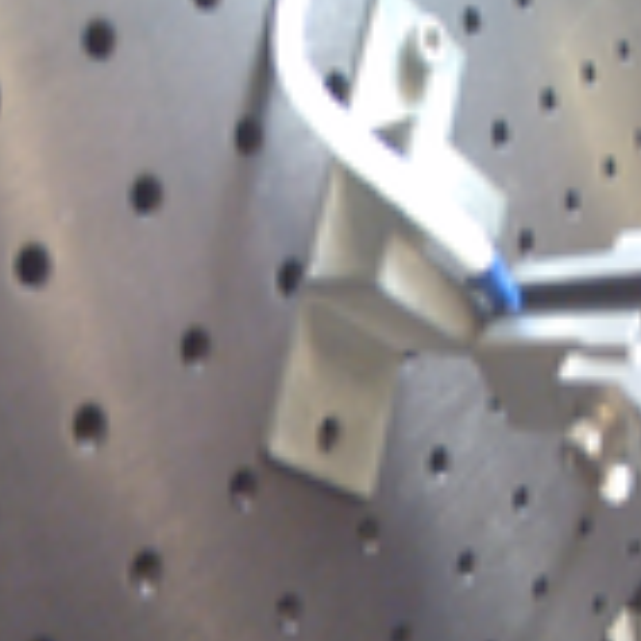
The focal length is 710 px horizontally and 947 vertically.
Need the closer of the point at (x=340, y=212) and the point at (x=23, y=192) to the camera. the point at (x=23, y=192)
How far into the scene is the point at (x=360, y=333), counting from the camera? Use cm. No need to be exact. Say it as you would aloud. sixteen centimetres
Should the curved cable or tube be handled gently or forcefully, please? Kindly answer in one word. Gently
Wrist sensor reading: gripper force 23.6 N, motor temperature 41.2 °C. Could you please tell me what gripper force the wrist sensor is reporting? The reported gripper force is 23.6 N.
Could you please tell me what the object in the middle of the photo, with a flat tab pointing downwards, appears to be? It appears to be an angled metal bracket.
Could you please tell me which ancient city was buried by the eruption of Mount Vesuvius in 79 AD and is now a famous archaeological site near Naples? Pompeii
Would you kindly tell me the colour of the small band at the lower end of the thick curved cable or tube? The band is blue.
Estimate the real-world distance between the point at (x=97, y=43) and the point at (x=360, y=333). Use cm. No need to be exact. Say it as you would aloud. eight centimetres
